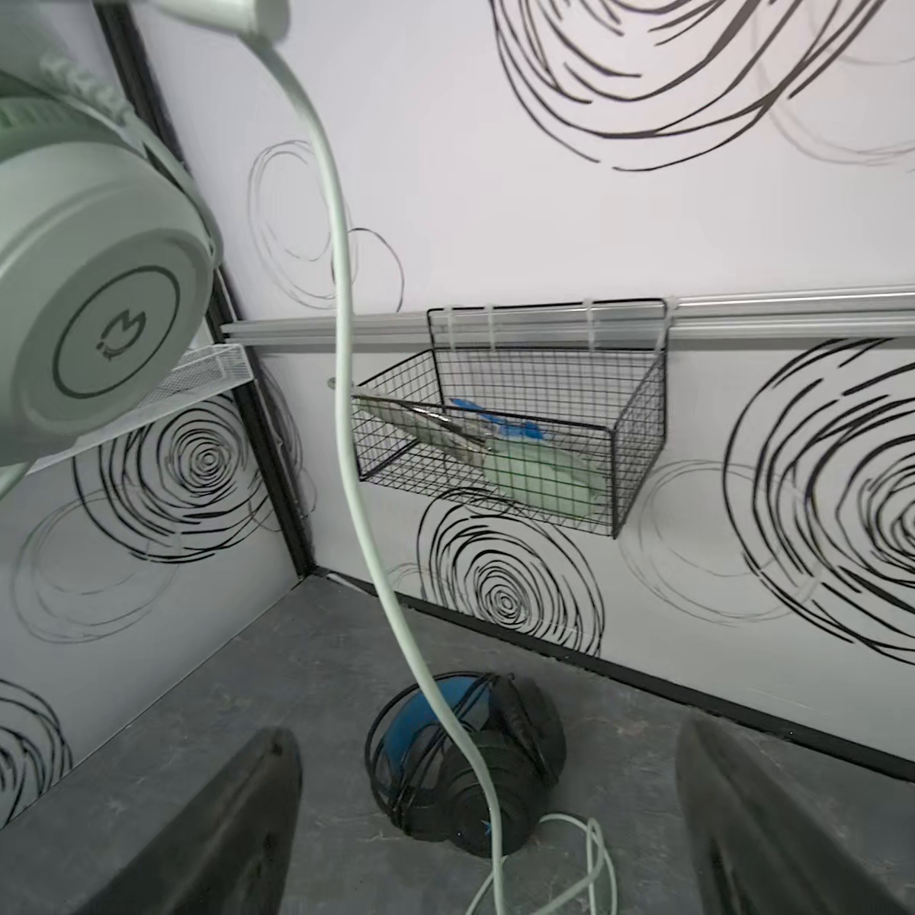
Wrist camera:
Query: Is the mint-green headphones at pixel (33, 317) sitting left or right of the fingertips? Tell me briefly.
Result: Looks like left.
Query: Which one, up or down in the camera frame, makes the tool point straight at the mint-green headphones at pixel (33, 317)? Tell me briefly.
Result: Needs to go up.
Query: Teleop check — nudging the hand 10 cm forward, would it still be short of the mint-green headphones at pixel (33, 317)? Return a boolean.
Result: false
